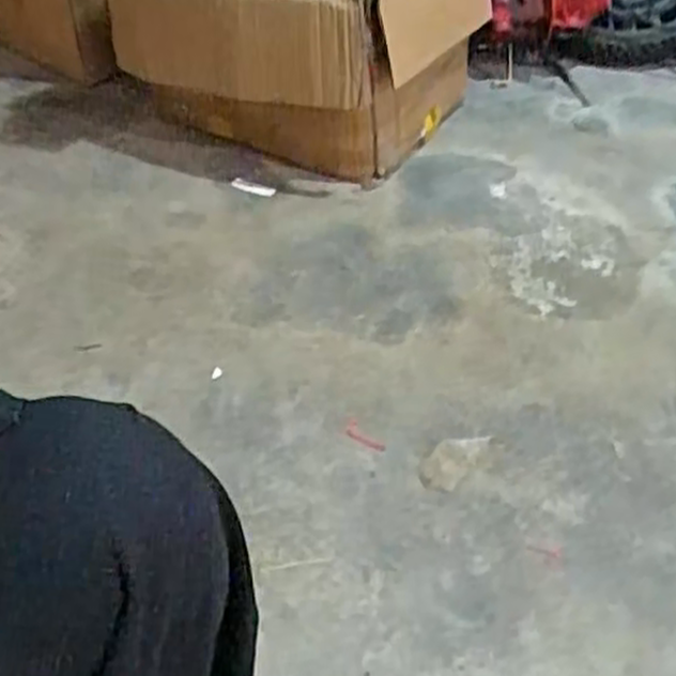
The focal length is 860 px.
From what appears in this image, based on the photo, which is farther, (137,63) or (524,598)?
(137,63)

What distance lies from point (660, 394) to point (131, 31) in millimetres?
878

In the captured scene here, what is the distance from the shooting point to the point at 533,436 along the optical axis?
0.918 metres

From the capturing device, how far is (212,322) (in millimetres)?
1022

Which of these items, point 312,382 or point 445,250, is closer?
point 312,382

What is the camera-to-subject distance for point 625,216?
1.165 metres

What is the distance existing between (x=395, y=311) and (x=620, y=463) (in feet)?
0.993

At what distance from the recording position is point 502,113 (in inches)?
56.63

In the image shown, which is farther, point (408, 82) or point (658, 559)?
point (408, 82)

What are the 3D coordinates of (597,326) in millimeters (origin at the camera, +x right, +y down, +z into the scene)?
(300, -15, 1025)

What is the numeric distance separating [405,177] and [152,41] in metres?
0.427

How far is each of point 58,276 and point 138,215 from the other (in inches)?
5.83

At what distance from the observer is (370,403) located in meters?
0.938

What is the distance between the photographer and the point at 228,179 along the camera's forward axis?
4.150 ft

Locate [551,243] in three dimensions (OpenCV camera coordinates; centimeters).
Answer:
(27.7, -12.5, 113.3)

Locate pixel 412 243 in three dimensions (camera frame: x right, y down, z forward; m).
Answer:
(0.096, -0.124, 1.119)

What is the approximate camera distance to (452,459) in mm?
902

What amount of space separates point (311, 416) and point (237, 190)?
0.456 meters

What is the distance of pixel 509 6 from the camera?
4.442 feet

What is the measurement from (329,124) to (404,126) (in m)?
0.103

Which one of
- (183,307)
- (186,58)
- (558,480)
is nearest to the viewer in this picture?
(558,480)

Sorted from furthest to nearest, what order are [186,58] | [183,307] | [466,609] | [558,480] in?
[186,58] → [183,307] → [558,480] → [466,609]

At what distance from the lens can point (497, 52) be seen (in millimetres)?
1429
